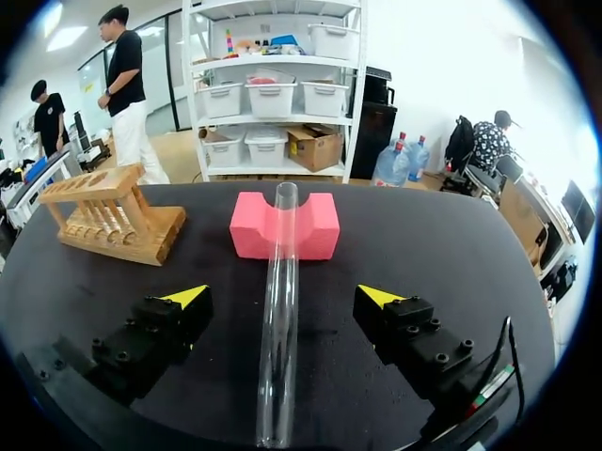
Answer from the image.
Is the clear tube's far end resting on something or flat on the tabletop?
Resting on a pink block
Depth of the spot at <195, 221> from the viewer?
I'd estimate 192 mm.
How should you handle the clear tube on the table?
Grip it gently and avoid squeezing or knocking it, since it may be fragile.
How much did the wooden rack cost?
I can't tell its price from the photo.
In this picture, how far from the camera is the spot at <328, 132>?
1356 mm or so.
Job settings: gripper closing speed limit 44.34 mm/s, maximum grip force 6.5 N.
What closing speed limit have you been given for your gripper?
My gripper's closing speed limit is 44.34 mm/s.
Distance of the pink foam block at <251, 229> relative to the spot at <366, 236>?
It comes to 111 mm.
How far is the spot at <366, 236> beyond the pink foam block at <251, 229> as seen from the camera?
It's 43 mm farther away.
